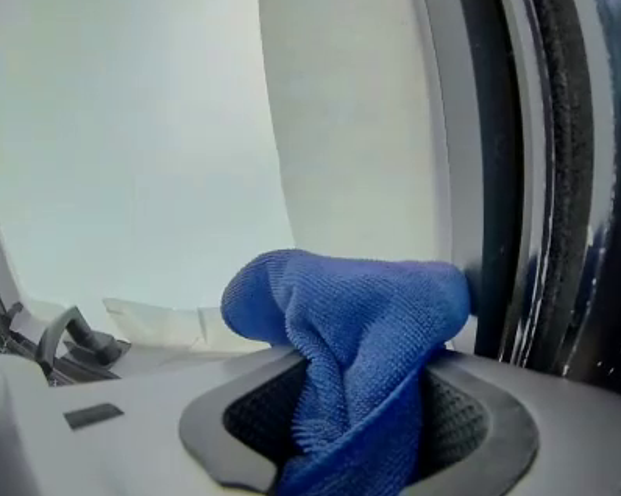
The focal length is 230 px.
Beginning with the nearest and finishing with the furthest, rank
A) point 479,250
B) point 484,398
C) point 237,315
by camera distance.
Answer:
point 484,398 → point 479,250 → point 237,315

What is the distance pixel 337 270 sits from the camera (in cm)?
8.8

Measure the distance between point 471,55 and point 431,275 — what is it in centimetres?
7.9

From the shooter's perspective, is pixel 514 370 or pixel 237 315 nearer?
pixel 514 370

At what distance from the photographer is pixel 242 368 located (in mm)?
83

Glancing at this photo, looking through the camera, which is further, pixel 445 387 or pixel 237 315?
pixel 237 315

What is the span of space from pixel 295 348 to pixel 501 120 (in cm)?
11.3

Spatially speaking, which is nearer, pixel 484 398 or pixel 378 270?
pixel 484 398

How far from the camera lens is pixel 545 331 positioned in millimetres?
62

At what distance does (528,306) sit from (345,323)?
0.070 metres

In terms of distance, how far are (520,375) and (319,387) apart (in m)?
0.071

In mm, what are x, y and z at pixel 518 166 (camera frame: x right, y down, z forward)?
(67, -26, 55)

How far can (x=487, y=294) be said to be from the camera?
0.076 meters

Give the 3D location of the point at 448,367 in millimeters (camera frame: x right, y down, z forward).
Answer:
(46, 44, 70)

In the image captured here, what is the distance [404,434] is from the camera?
7.6 centimetres

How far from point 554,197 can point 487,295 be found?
0.045 meters

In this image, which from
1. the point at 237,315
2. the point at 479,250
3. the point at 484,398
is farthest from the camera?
the point at 237,315

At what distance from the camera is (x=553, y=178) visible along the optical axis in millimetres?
46

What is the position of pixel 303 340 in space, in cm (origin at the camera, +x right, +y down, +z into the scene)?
(-0.3, 3.6, 9.0)

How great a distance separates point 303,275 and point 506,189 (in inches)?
3.13

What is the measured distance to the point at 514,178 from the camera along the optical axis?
0.190 feet

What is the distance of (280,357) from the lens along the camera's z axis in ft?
0.296

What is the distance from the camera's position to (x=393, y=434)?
7.5 centimetres
